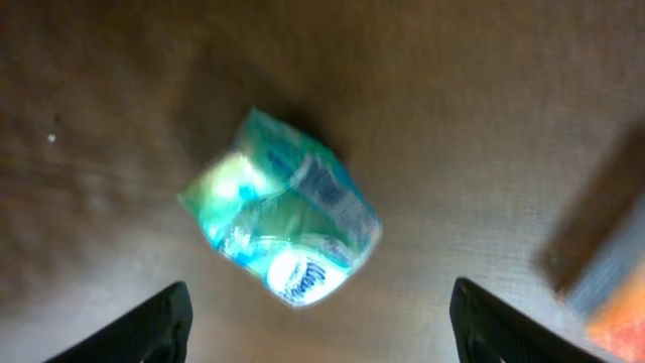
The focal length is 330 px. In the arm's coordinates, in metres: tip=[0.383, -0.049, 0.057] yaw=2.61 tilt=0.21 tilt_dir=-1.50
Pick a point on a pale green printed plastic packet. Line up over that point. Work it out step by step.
Pale green printed plastic packet: pixel (276, 203)
Going straight down, the gripper lands at: (326, 271)
Offset right in the picture ~ -0.018 m
Offset up in the picture ~ 0.022 m
Picture right, in the arm's axes = (cos(yaw), sin(yaw)) = (cos(2.61), sin(2.61)) = (-0.862, 0.507)
Picture up, in the arm's axes = (-sin(yaw), cos(yaw)) = (-0.507, -0.862)
Move = offset right * picture right + offset up * picture up = -0.018 * (-0.862, 0.507) + 0.022 * (-0.507, -0.862) = (0.004, -0.028) m
New position = tip + move = (0.383, -0.049) + (0.004, -0.028) = (0.387, -0.077) m
Distance to move = sqrt(0.004**2 + (-0.028)**2) = 0.028 m
Lined up to begin with (within 0.02 m)? 0.028 >= 0.02, so no
